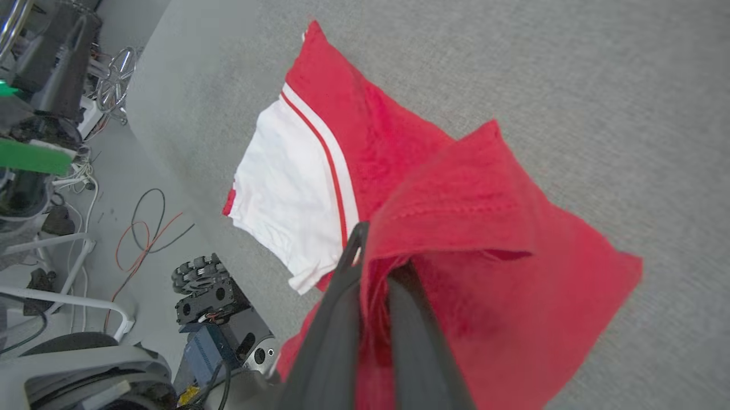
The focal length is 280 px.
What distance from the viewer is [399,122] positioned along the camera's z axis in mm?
201

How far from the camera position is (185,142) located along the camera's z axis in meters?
0.346

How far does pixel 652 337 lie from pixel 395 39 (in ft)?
0.817

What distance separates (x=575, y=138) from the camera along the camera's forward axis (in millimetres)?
161

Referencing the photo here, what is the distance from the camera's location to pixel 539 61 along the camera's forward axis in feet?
0.577

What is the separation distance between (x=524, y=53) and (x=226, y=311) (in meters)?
0.585

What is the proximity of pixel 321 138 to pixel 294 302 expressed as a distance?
0.468 feet

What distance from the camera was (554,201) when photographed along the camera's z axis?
161mm

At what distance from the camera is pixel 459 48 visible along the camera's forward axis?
199 mm

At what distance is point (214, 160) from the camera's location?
1.028ft

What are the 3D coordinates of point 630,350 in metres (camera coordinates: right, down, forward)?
(0.138, 0.076, 0.137)

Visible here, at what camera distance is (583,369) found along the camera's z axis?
146 millimetres

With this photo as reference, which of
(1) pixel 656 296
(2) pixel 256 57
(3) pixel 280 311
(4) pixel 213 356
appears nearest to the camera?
(1) pixel 656 296

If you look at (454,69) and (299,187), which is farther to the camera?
(299,187)

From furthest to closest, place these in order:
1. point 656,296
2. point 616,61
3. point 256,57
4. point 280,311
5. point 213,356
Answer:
point 213,356, point 256,57, point 280,311, point 616,61, point 656,296

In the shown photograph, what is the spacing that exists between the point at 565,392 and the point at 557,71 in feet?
0.615

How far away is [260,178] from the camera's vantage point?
0.825 ft

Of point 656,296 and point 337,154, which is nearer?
point 656,296

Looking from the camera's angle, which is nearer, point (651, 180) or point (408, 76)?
point (651, 180)

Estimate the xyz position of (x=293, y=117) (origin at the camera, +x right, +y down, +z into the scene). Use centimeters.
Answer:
(-5.8, -7.3, 23.6)

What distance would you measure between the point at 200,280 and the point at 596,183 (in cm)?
59.2

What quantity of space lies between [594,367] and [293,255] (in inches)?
8.15

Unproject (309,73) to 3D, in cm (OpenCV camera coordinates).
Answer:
(-4.5, -10.9, 23.6)
